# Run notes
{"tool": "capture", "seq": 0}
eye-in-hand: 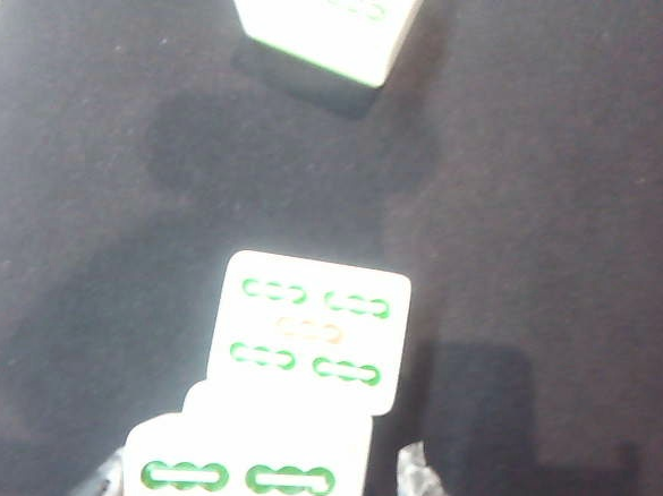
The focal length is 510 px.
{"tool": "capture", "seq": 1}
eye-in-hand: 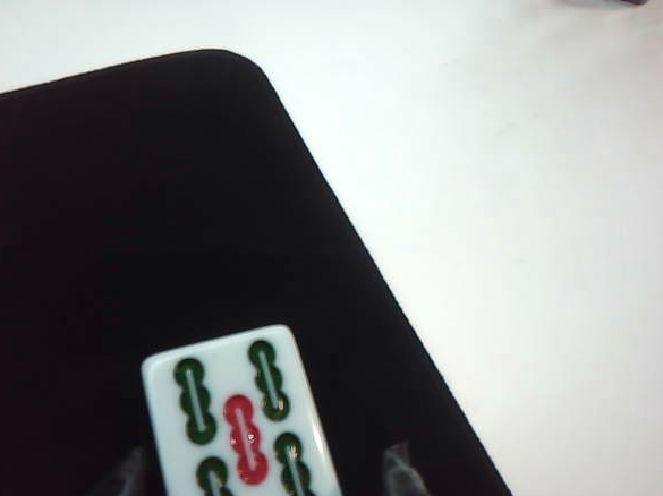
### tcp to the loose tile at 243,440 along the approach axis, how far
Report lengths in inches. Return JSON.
{"estimate_in": 0.4}

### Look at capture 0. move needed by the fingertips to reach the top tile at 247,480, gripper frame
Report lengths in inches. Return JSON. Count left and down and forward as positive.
{"left_in": 0.1, "down_in": 0.0, "forward_in": 0.0}

